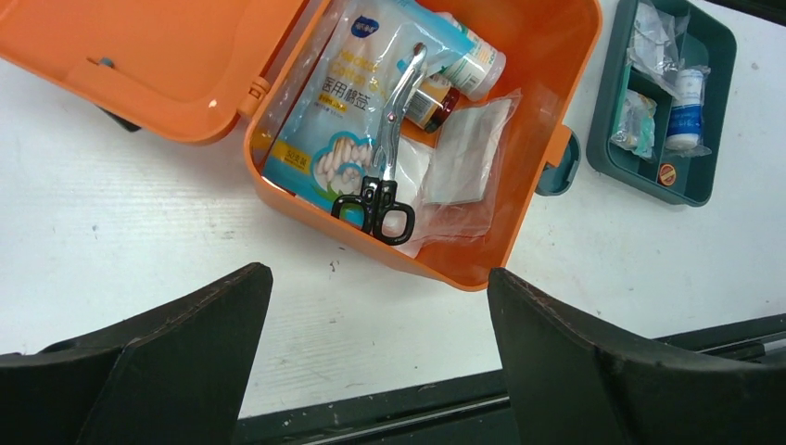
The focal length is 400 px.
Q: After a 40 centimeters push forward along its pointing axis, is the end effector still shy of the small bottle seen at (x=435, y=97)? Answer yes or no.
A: no
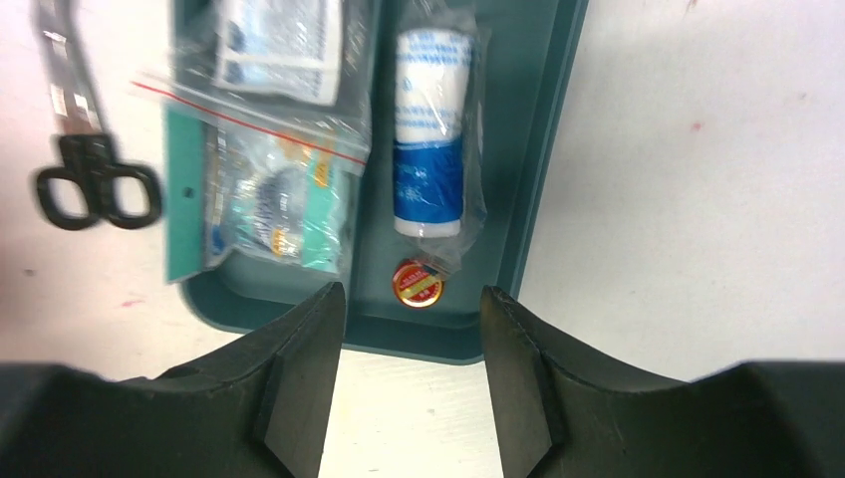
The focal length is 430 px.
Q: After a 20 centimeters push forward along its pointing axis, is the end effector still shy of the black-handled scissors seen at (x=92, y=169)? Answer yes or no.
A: no
